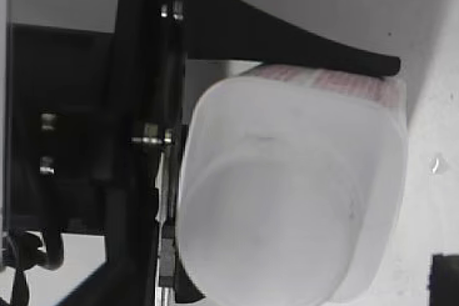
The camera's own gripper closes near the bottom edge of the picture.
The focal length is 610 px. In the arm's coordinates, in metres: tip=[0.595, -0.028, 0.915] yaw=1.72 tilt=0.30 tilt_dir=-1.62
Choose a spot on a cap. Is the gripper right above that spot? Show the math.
Cap: at (269, 226)
Spot straight below the gripper: (297, 277)
Offset right in the image ≈ -0.006 m
Offset up in the image ≈ 0.011 m
Image right, in the arm's axes = (cos(yaw), sin(yaw)) = (cos(1.72), sin(1.72)) = (-0.149, 0.989)
Image up, in the arm's axes = (-sin(yaw), cos(yaw)) = (-0.989, -0.149)
Move = offset right × image right + offset up × image up = -0.006 × (-0.149, 0.989) + 0.011 × (-0.989, -0.149) = (-0.010, -0.008) m
Target = tip + move = (0.595, -0.028) + (-0.010, -0.008) = (0.585, -0.036) m
Distance to move = √((-0.010)² + (-0.008)²) = 0.013 m
Lined up (within 0.02 m)? 0.013 < 0.02, so yes
